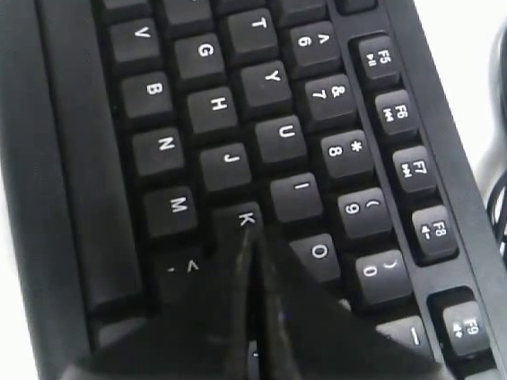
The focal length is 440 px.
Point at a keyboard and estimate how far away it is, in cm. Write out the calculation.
Location: (182, 101)
Opposite edges: (4, 176), (471, 176)
Apparent size = 471 − 4 = 467 px
Physical size ≈ 14.6 cm
Distance from the camera = focal length × physical size ÷ apparent size = 440 × 14.6 ÷ 467 = 13.8 cm
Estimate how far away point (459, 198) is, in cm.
13.8
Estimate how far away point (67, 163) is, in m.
0.14
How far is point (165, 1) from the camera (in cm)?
14.5
